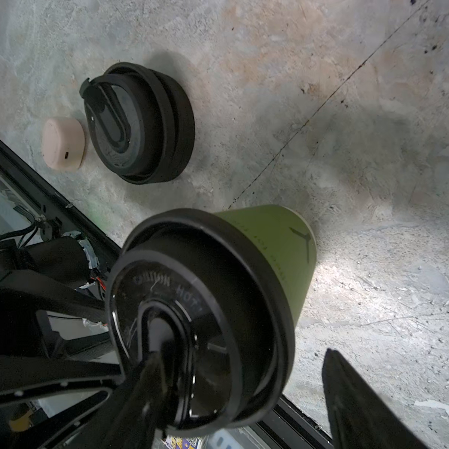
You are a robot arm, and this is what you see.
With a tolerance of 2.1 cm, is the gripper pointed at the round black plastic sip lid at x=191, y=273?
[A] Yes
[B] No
B
